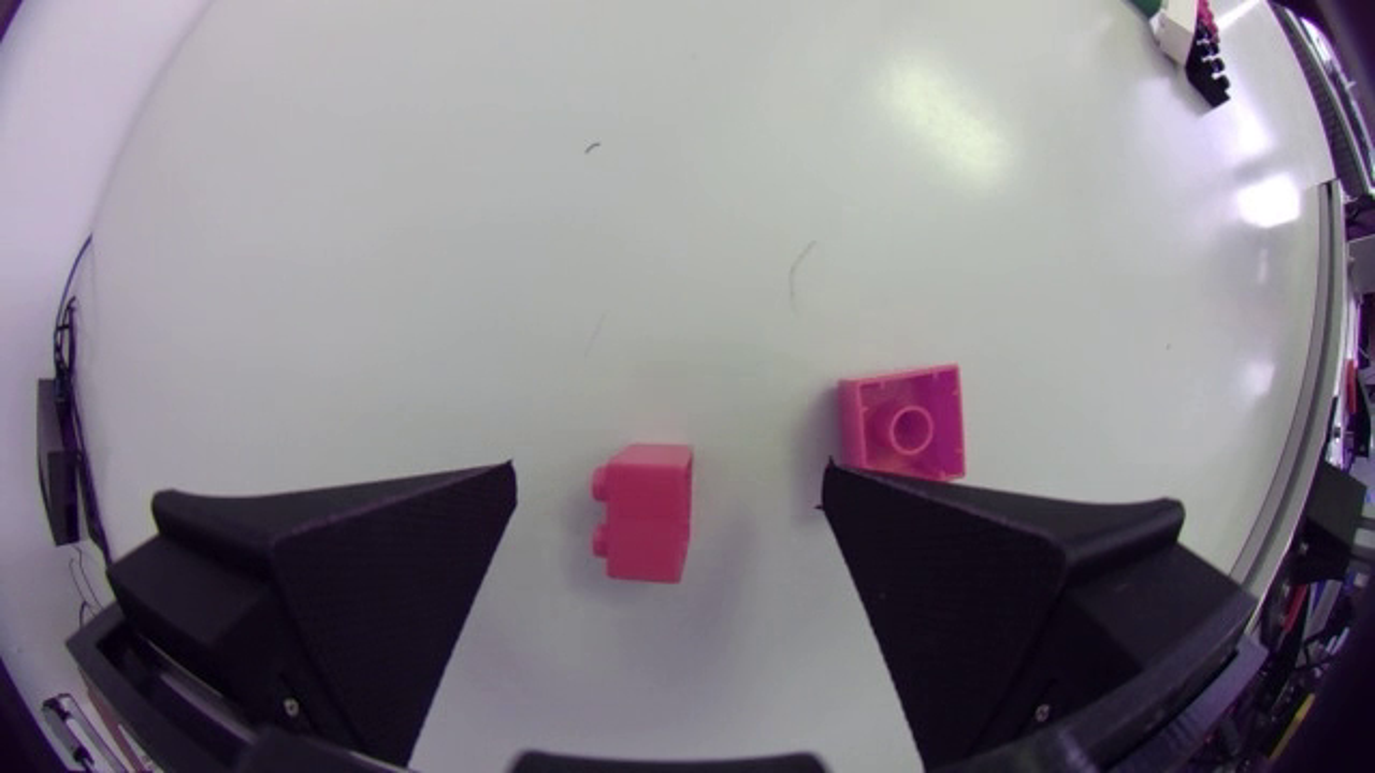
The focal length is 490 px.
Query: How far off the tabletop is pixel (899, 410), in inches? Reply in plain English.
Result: It's 0.9 in up.
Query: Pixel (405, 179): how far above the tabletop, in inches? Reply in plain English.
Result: Its height is 0.0 in.
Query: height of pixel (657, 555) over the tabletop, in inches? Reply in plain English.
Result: It's 1.2 in up.
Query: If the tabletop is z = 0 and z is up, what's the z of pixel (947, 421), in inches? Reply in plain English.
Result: Its height is 0.8 in.
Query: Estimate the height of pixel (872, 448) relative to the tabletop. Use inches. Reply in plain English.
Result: Its height is 0.7 in.
